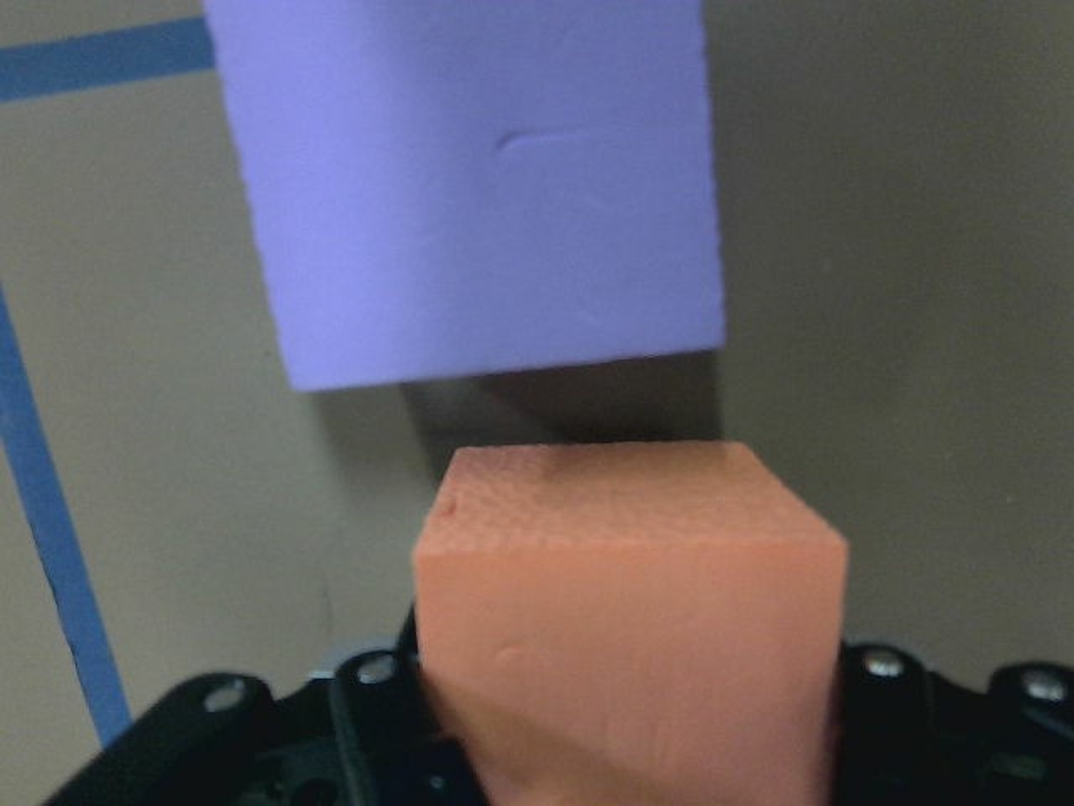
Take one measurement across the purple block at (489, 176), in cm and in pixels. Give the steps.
Actual size ~ 5.8 cm
Edge pixels: (248, 196), (713, 158)
Size in pixels = sqrt((713 - 248)**2 + (196 - 158)**2) = 467 px
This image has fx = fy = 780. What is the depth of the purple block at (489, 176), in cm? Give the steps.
Distance = focal length * actual size / size in pixels = 780 * 5.8 / 467 = 9.7 cm
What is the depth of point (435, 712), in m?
0.111
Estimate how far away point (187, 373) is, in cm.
16.2
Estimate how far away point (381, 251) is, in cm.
9.9
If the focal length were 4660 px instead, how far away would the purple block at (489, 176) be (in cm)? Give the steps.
Distance = focal length * actual size / size in pixels = 4660 * 5.8 / 467 = 57.9 cm
